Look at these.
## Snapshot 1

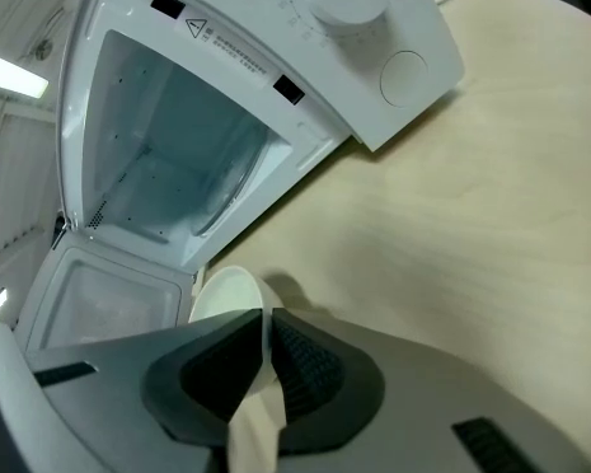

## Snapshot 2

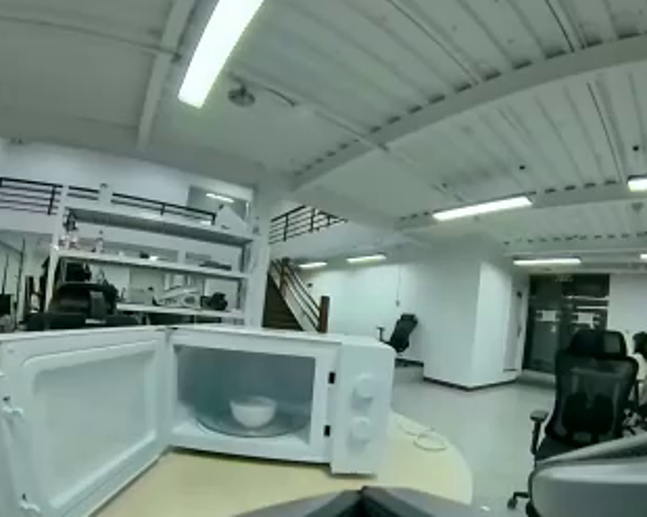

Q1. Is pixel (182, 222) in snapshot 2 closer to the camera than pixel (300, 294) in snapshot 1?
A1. no

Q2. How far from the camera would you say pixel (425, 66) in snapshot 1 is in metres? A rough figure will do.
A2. 0.08 m

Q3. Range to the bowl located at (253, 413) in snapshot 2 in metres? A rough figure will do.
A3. 0.60 m

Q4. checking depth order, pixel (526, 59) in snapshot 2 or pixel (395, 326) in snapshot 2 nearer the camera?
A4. pixel (526, 59) in snapshot 2

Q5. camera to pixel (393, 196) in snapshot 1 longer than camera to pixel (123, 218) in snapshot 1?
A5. no

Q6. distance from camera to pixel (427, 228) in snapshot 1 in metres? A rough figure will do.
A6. 0.11 m

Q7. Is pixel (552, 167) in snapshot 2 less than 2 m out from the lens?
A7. no

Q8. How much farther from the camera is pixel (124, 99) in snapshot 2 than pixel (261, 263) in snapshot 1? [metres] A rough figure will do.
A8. 2.51 m

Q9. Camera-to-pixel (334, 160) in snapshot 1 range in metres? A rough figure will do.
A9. 0.19 m

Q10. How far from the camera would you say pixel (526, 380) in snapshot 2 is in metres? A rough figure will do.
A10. 4.86 m

